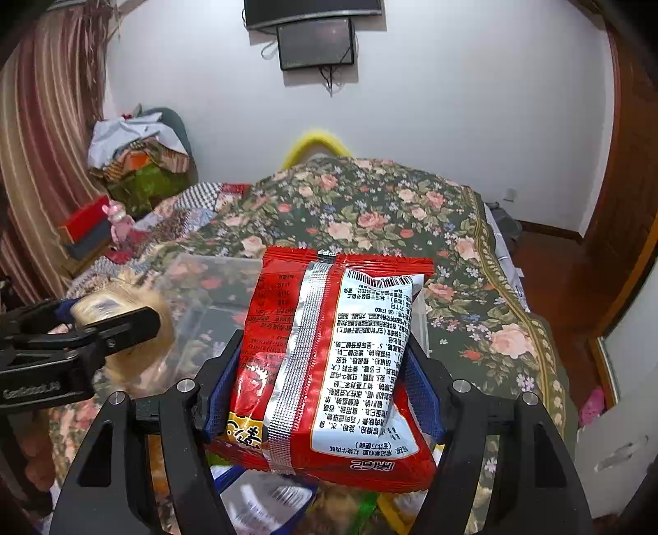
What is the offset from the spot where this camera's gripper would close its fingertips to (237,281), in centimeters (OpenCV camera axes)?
(-8.8, -2.8, 12.3)

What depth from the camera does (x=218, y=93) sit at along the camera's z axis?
3.834ft

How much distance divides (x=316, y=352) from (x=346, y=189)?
0.55 metres

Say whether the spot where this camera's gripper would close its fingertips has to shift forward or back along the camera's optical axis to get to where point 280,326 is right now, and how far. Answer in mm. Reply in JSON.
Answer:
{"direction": "back", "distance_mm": 34}

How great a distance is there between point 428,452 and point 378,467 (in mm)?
19

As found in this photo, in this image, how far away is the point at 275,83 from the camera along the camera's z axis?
43.88 inches

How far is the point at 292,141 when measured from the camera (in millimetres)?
1346

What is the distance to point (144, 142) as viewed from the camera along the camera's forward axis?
1.09 metres

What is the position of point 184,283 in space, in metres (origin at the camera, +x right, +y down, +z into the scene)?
(-0.154, 0.011, 0.256)

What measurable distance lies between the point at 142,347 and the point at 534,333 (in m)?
0.36

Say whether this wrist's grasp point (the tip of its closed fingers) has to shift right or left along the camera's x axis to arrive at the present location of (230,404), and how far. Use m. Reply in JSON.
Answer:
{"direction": "left", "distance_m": 0.033}

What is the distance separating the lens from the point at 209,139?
4.524ft

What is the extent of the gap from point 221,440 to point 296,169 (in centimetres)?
68.8

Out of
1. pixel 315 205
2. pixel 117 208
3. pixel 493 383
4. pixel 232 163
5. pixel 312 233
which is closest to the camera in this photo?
pixel 493 383

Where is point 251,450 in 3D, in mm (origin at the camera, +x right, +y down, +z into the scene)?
(-25, 63, 72)

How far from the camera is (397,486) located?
7.1 cm

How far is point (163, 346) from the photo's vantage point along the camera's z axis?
0.464ft

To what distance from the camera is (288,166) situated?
1438 millimetres

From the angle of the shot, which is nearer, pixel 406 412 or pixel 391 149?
pixel 406 412

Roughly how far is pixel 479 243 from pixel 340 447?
0.51 meters

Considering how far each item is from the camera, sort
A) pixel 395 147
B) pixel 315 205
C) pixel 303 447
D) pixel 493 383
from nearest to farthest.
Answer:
1. pixel 303 447
2. pixel 493 383
3. pixel 315 205
4. pixel 395 147

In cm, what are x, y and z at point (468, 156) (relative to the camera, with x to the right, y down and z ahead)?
(85.9, -68.9, 119.9)

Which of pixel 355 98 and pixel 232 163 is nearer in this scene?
pixel 355 98

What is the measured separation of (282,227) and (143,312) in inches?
15.78

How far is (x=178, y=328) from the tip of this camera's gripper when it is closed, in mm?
201

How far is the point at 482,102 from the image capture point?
37.40 inches

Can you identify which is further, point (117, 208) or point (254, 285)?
point (117, 208)
